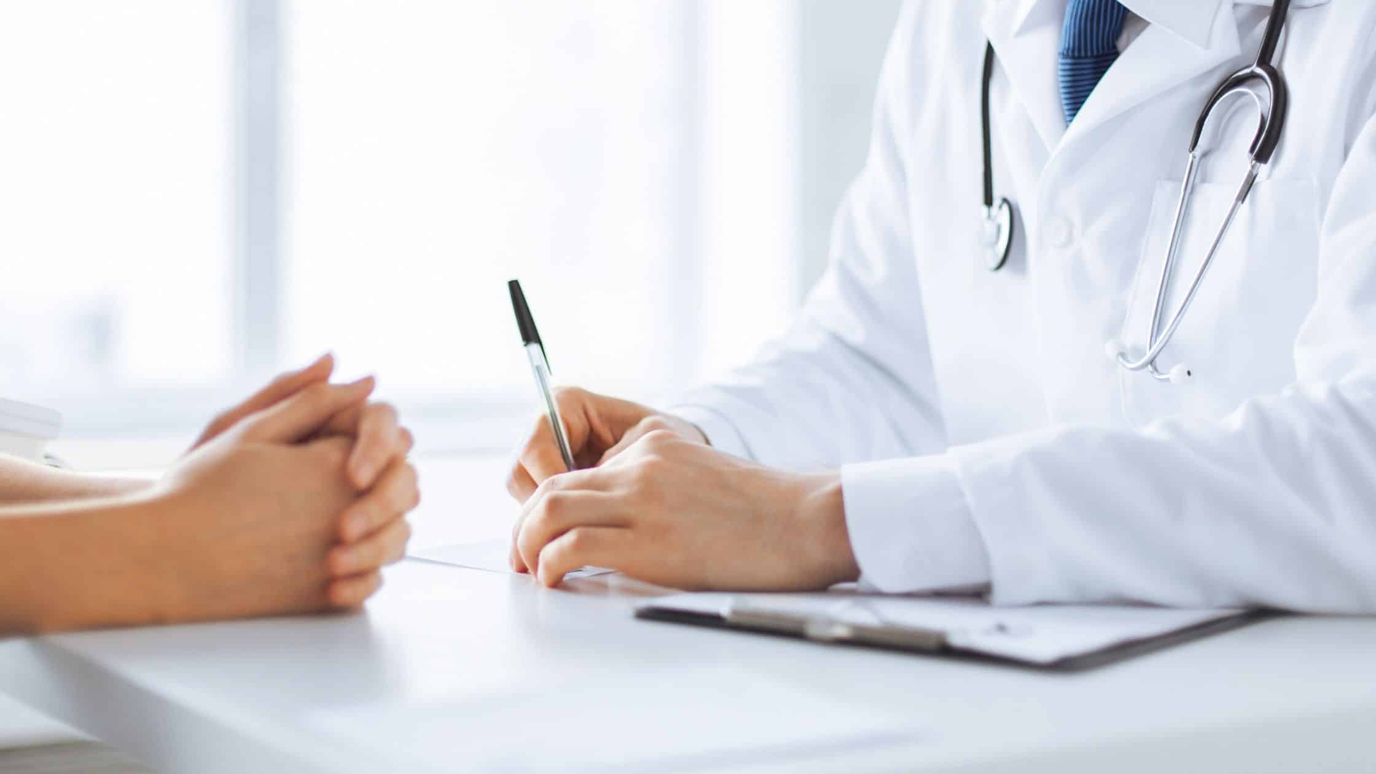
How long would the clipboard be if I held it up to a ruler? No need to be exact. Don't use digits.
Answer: Twenty-nine centimetres
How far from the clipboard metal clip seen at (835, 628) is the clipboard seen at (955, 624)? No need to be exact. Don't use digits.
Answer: Six centimetres
